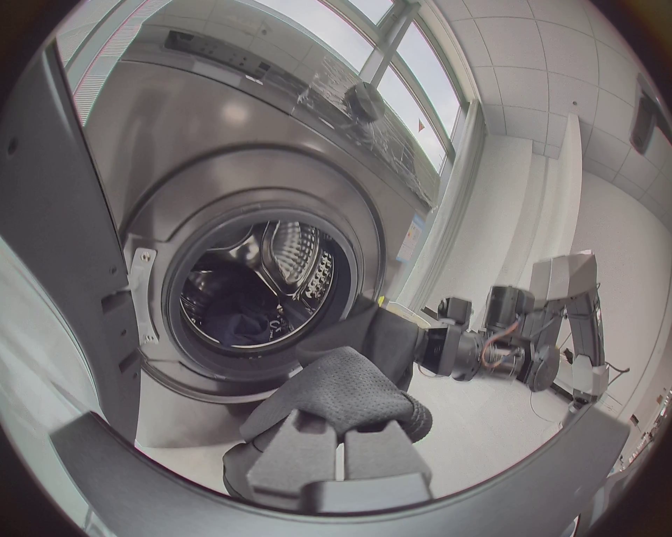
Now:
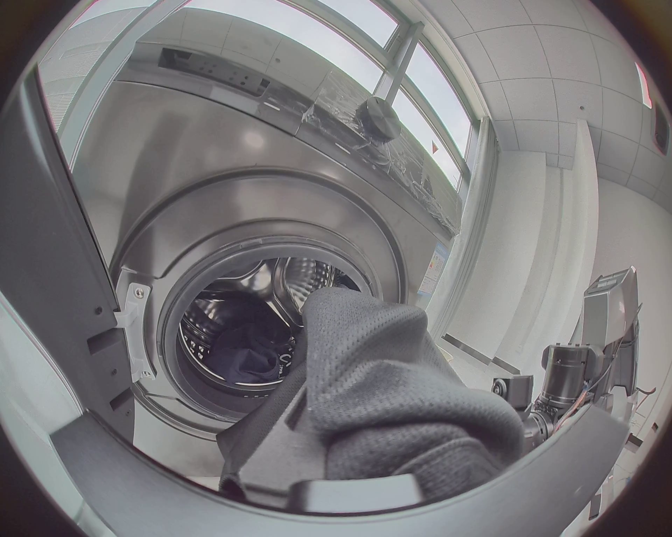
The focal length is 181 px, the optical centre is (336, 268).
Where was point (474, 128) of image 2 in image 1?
[463, 110]
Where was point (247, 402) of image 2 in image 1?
[242, 362]
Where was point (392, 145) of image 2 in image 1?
[376, 125]
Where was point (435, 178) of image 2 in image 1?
[415, 156]
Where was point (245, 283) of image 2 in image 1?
[233, 254]
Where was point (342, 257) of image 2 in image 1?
[329, 222]
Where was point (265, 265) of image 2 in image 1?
[252, 236]
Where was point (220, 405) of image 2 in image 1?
[219, 365]
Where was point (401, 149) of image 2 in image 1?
[385, 128]
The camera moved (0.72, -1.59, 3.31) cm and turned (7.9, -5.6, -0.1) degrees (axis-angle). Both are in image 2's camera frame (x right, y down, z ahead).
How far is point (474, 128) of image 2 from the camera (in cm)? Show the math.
In image 1: (463, 110)
Lens distortion: too large to triangulate
Depth by eye ≈ 158.1 cm
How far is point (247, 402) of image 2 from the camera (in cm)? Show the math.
In image 1: (242, 362)
Lens distortion: too large to triangulate
Depth by eye ≈ 26.3 cm
